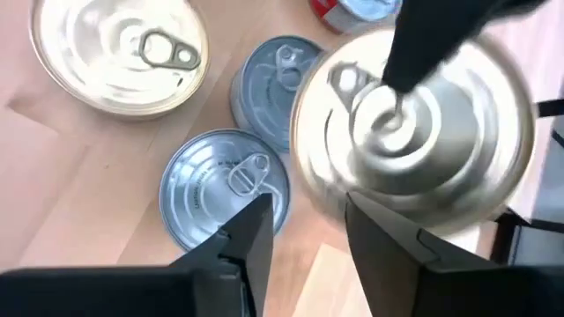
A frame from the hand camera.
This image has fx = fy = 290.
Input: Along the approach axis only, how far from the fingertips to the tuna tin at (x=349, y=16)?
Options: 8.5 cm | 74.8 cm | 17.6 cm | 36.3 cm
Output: 17.6 cm
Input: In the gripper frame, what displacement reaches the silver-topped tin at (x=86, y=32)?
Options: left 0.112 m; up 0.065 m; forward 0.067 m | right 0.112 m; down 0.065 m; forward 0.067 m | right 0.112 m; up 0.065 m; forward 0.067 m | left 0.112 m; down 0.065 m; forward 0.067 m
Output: left 0.112 m; up 0.065 m; forward 0.067 m
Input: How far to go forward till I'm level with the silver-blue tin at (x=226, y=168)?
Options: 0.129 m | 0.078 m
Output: 0.078 m
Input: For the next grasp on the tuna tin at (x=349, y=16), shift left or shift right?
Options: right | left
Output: right
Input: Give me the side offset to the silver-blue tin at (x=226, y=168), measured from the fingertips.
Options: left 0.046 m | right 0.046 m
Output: left 0.046 m
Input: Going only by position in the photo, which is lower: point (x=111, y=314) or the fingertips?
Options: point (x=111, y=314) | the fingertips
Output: point (x=111, y=314)
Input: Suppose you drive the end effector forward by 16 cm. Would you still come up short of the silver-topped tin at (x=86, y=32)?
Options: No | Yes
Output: No
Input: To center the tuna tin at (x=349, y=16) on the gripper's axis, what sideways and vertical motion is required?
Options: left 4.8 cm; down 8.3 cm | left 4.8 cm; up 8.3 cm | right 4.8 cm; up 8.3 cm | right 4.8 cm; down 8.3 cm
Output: right 4.8 cm; up 8.3 cm
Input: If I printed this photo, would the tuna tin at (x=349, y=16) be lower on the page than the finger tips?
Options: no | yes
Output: no
